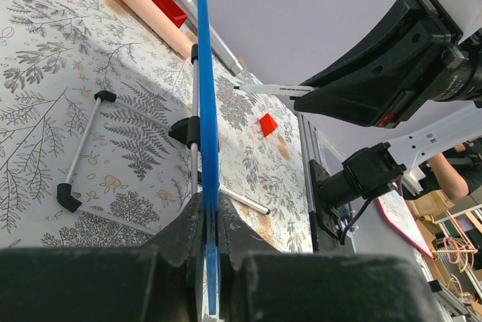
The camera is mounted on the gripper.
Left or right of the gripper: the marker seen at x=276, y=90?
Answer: right
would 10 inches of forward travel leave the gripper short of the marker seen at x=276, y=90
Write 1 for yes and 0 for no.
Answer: 0
